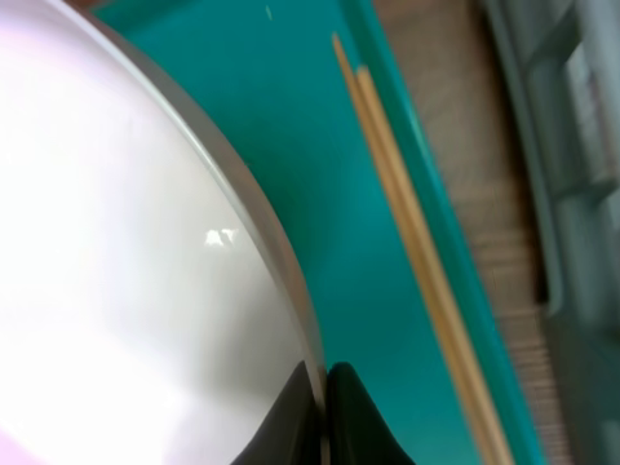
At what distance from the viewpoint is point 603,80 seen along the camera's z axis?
109 millimetres

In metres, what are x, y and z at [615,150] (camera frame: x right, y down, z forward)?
(0.083, -0.022, 0.110)

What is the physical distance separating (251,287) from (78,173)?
0.062 meters

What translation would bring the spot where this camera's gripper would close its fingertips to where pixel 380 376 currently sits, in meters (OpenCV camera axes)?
(0.036, 0.044, 0.132)

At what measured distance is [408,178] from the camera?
8.54 inches

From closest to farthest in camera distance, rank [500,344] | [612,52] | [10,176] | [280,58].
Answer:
[612,52]
[10,176]
[500,344]
[280,58]

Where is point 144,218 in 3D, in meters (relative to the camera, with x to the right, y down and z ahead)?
(-0.047, -0.004, 0.121)

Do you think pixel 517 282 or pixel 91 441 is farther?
pixel 517 282

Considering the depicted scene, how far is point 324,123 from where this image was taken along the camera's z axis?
0.749 feet

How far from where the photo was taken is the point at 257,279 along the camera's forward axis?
4.26 inches

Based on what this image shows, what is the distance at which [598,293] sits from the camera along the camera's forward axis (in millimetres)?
145

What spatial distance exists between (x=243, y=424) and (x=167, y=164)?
0.079 metres

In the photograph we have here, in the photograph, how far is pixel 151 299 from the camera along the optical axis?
13.0 centimetres

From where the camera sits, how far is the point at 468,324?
0.210m

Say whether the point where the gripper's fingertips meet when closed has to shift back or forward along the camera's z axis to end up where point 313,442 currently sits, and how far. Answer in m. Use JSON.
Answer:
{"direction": "back", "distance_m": 0.025}

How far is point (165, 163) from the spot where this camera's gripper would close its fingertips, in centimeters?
6.7

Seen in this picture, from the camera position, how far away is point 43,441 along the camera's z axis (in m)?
0.158

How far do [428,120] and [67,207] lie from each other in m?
0.169

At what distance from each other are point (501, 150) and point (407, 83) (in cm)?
6.0

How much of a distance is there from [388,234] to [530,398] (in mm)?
110

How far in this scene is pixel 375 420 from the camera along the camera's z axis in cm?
6.7

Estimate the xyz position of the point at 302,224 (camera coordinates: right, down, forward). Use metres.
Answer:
(-0.004, -0.005, 0.233)

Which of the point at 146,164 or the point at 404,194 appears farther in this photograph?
the point at 404,194

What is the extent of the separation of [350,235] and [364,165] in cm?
3.8

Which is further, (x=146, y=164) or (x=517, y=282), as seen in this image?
(x=517, y=282)

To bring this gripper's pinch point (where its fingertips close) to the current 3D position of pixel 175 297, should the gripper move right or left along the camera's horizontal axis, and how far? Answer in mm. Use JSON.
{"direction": "left", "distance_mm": 43}

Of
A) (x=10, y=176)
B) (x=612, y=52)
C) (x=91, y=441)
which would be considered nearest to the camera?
(x=612, y=52)
